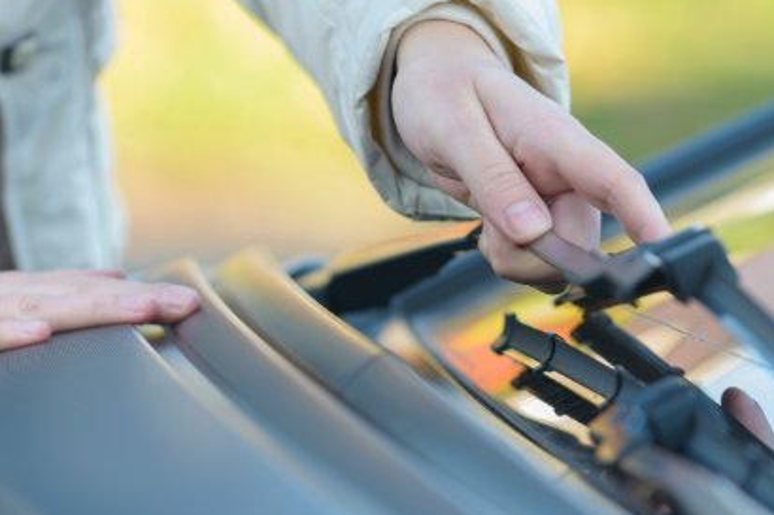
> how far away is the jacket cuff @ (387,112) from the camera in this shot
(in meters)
0.959
